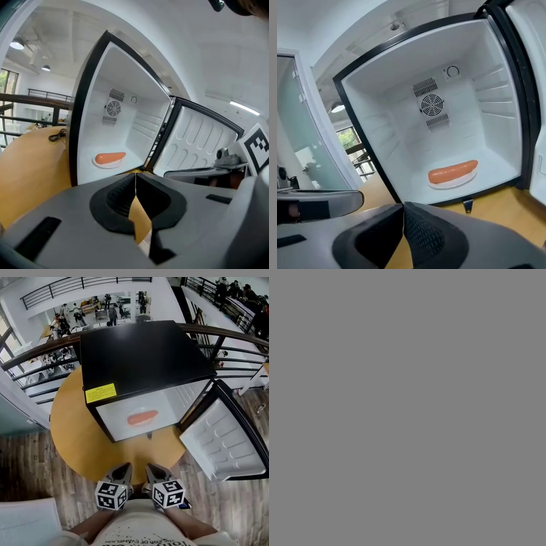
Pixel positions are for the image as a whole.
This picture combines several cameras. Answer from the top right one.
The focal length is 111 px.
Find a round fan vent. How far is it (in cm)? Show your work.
Location: (430, 105)
Endpoints: (420, 103), (442, 106)
Size in pixels = √((442 - 420)² + (106 - 103)²) = 22 px
Actual size ≈ 8.7 cm
Depth = focal length × actual size / size in pixels = 111 × 8.7 / 22 = 43.9 cm
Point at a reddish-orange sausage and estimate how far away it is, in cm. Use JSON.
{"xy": [452, 176], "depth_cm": 37.1}
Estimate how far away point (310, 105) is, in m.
1.002
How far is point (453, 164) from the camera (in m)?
0.458
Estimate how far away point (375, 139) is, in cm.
30.5
